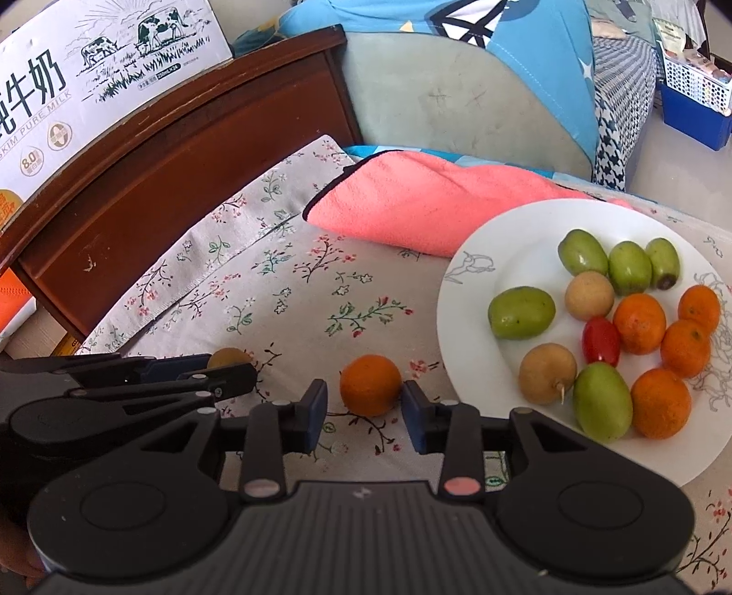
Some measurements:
1. Need depth of the spot at pixel (249, 312) from the camera. Answer in m.
0.256
2. Need depth of the spot at pixel (622, 348) from the camera. Answer in m.
0.140
3. Need depth of the orange @ (369, 385) from the camera. Answer in m.
0.140
4. Need depth of the spot at pixel (580, 135) from the camera. Answer in m.
0.249
5. Need depth of the spot at pixel (322, 460) from the camera. Answer in m.
0.163
6. Need depth of the spot at pixel (475, 446) from the camera. Answer in m.
0.071
7. How far would I have to move to get from the orange @ (369, 385) to the spot at pixel (322, 460) in a straight line (m)?
0.057
8. Could you check which is nearer to the camera, the spot at pixel (574, 242) or the spot at pixel (479, 253)?
spot at pixel (574, 242)
